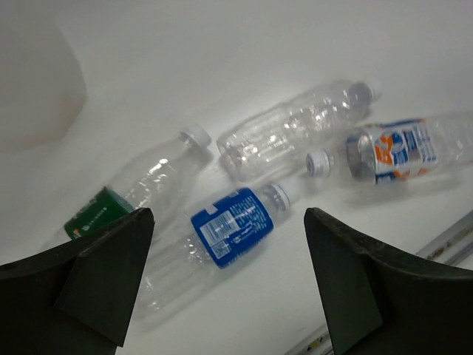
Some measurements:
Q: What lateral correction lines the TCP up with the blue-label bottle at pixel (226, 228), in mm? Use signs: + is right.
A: -5
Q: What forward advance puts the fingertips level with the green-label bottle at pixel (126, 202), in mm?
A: 83
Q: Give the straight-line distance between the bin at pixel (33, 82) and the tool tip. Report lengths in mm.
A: 256
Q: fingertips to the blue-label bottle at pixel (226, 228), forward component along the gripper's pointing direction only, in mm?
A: 58
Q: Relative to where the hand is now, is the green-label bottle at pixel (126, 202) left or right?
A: left
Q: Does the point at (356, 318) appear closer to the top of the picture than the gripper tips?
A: no
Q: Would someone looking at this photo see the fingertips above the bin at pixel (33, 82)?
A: no
